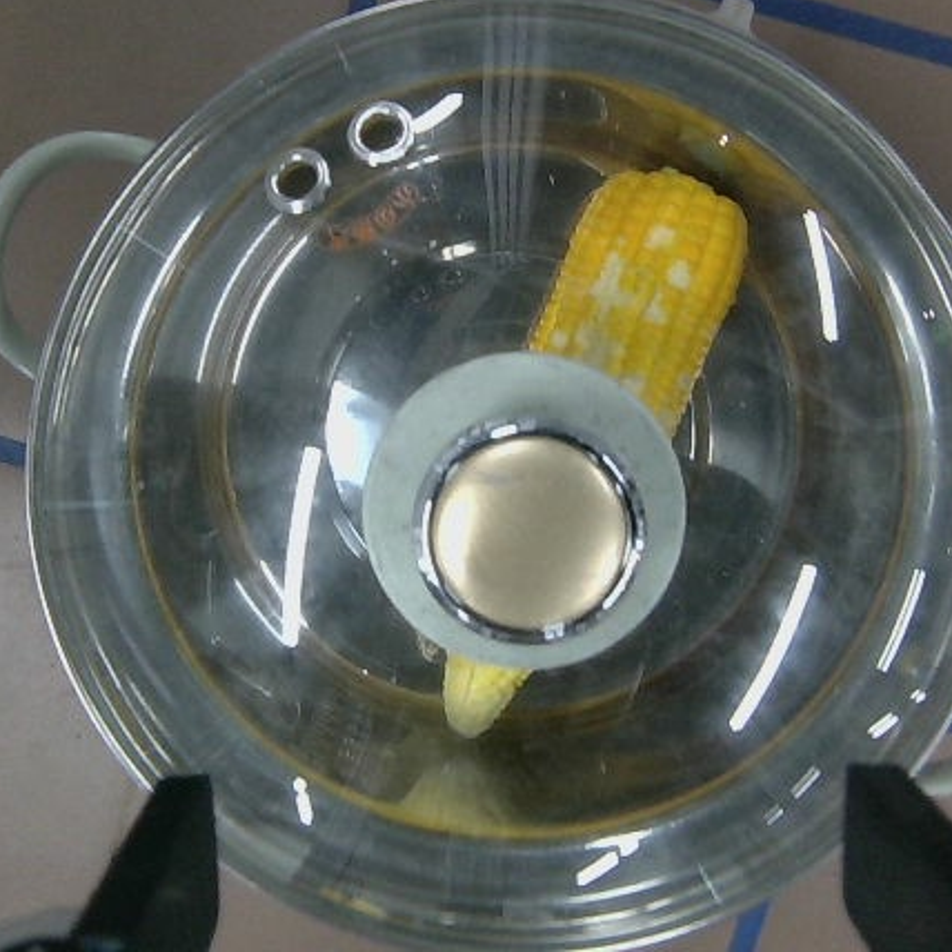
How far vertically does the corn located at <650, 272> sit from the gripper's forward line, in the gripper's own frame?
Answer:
84 millimeters up
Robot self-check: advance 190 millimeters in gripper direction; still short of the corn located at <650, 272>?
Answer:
No
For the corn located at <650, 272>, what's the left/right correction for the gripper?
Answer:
45 millimeters right
